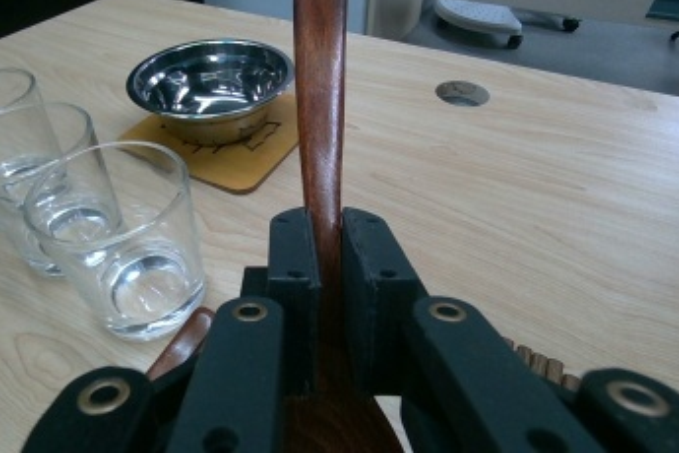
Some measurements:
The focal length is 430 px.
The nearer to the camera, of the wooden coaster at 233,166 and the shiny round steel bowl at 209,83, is the wooden coaster.
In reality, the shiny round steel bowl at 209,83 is 4.7 inches wide.
